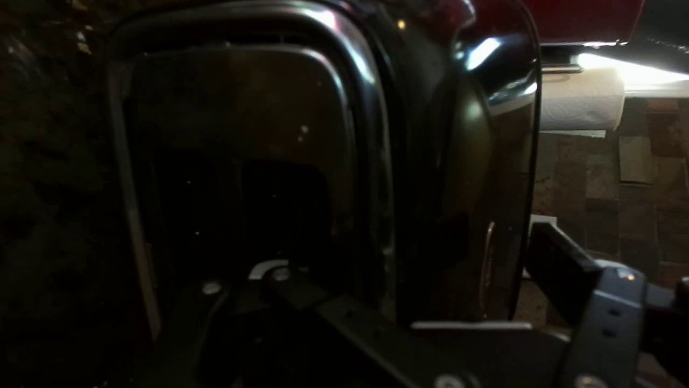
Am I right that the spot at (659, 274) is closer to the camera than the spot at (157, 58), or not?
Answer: no
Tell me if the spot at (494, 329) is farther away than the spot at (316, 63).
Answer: no
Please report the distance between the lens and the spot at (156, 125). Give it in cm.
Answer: 14.4
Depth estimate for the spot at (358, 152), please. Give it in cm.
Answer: 12.4
